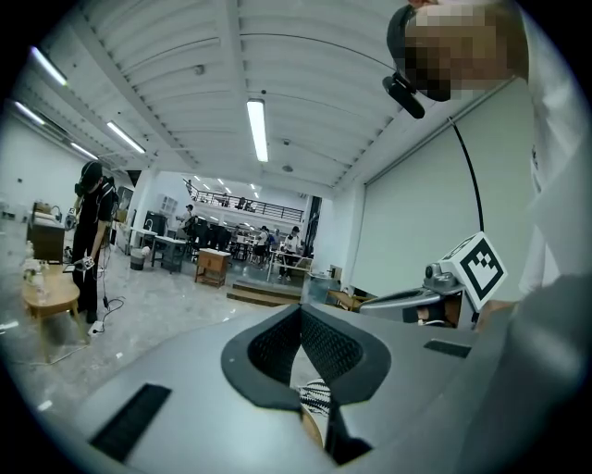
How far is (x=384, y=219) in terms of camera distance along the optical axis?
1710 mm

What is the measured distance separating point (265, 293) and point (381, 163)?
10.140 ft

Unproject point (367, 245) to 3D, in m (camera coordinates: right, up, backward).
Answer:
(1.050, -0.140, -1.954)

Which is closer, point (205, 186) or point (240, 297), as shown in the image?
point (240, 297)

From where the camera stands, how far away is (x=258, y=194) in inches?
187.38

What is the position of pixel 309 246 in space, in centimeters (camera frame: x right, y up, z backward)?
(38.2, -32.1, -432.4)

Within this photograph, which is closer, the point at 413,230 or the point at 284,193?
the point at 413,230

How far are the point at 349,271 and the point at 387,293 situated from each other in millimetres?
782

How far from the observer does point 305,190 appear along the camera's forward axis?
10.773ft

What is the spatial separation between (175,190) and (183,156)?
186.5 cm

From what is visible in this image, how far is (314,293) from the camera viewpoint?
203.6 cm

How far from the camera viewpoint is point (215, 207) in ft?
14.554

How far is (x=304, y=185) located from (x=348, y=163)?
4.056 ft

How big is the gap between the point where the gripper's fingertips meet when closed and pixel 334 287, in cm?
215.7

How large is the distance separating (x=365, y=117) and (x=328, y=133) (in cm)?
57.5

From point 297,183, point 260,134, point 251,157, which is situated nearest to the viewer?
point 260,134

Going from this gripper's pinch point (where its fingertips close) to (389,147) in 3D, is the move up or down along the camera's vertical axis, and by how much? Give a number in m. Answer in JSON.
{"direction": "up", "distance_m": 1.152}

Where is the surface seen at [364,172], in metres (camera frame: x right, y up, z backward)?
(1.097, 1.035, -2.025)

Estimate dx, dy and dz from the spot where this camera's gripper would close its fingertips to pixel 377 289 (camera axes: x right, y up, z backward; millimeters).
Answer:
(992, -603, -1426)

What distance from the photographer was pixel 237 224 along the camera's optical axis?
15.037 ft

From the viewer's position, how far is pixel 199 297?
1.968 m

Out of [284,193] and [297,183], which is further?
[284,193]

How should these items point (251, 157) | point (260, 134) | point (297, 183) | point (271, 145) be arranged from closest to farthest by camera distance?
point (260, 134), point (271, 145), point (251, 157), point (297, 183)

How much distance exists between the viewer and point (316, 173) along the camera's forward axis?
9.448 feet

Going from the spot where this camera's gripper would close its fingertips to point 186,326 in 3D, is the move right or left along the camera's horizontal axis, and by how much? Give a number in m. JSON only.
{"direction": "left", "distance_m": 1.273}

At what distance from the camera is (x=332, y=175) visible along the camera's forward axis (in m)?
2.815

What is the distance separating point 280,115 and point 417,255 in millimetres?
2326
